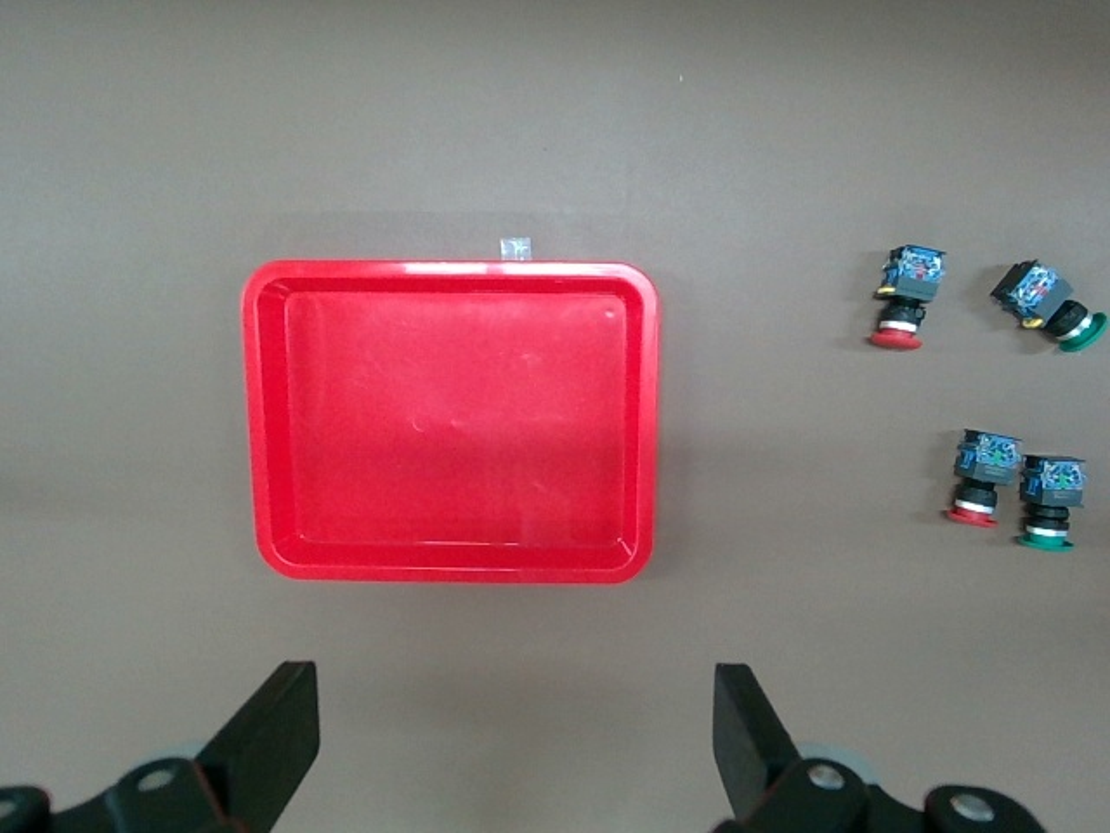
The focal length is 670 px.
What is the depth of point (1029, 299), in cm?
52.6
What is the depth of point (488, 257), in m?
0.549
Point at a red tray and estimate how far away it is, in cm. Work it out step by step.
Position in the image: (453, 415)
Endpoints: (249, 419), (657, 423)
Size in the image = √((657 - 249)² + (423 - 419)²) = 408 px
Real size ≈ 33.0 cm
Distance from the camera = focal length × real size / size in the image = 670 × 33.0 / 408 = 54.2 cm
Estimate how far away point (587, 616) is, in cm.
59.5
